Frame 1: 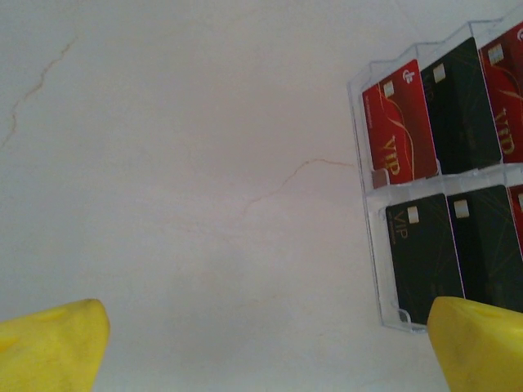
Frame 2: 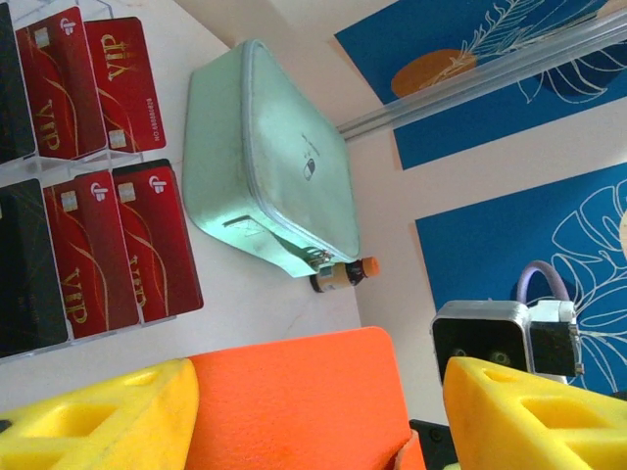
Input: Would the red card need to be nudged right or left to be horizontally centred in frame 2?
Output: right
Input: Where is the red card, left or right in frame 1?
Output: right
